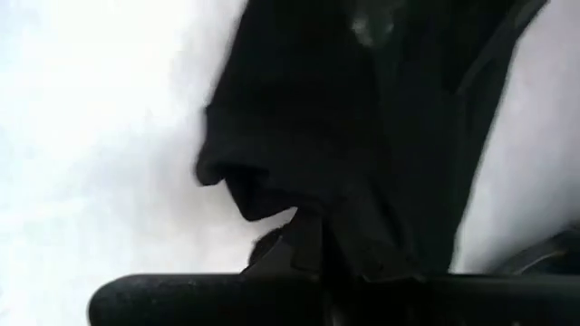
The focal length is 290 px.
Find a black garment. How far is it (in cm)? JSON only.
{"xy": [351, 111], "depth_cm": 19.5}
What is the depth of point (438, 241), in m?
0.211
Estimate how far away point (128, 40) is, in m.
0.172
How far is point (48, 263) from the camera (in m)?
0.171
